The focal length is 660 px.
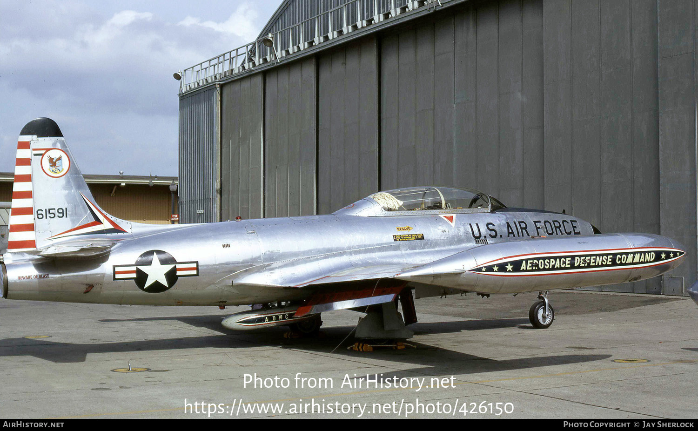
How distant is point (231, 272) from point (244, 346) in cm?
164

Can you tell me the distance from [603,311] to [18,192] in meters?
13.1

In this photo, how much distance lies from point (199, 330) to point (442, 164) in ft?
41.9

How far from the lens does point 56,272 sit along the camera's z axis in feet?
31.9

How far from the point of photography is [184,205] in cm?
4066

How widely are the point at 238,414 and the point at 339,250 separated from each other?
16.1ft

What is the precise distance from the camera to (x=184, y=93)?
1581 inches

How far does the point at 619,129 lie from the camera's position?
19078mm

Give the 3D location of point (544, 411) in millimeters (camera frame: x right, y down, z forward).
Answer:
(1941, 1945, 6598)

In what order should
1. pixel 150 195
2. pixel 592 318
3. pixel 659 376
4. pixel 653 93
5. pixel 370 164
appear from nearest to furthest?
pixel 659 376 < pixel 592 318 < pixel 653 93 < pixel 370 164 < pixel 150 195

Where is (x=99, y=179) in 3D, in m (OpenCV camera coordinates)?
(-20.63, -2.99, 54.94)

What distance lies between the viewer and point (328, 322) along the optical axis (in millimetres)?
15867

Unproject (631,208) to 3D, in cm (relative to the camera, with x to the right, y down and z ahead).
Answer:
(799, -20, 1875)

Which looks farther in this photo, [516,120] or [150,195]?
[150,195]

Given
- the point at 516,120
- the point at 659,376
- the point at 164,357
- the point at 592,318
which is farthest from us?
the point at 516,120

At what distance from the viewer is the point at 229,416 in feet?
21.5

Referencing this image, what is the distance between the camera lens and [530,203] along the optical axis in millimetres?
21297

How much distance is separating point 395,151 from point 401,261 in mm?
14994

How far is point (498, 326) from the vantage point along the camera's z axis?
1441 cm

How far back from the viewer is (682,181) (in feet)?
57.2

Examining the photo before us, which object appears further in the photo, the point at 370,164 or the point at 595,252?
the point at 370,164

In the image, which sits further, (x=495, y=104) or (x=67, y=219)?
(x=495, y=104)

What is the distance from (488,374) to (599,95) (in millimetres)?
13475
